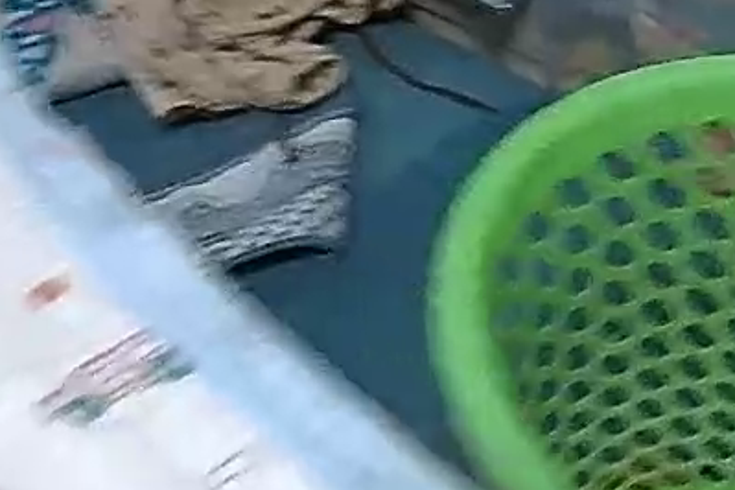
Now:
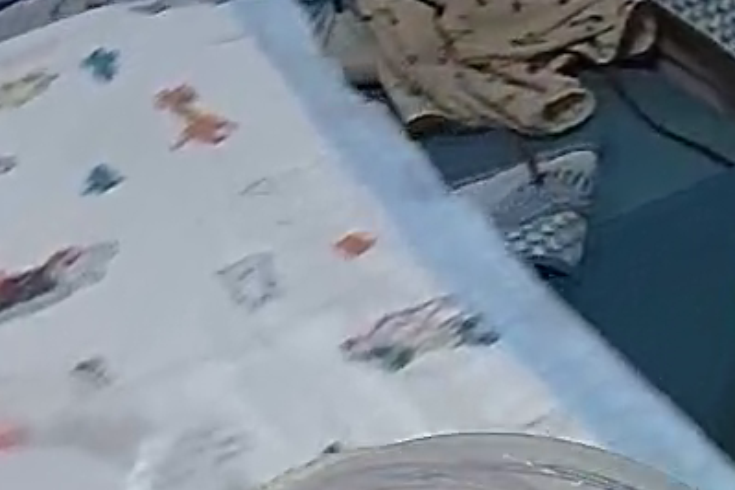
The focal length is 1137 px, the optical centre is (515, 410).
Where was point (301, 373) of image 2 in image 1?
out of view
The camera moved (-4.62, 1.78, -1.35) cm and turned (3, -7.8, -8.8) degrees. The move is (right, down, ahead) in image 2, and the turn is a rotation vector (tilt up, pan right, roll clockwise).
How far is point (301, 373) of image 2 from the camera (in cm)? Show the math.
Match in image 1: out of view, so can't triangulate
Depth ≈ 35.5 cm
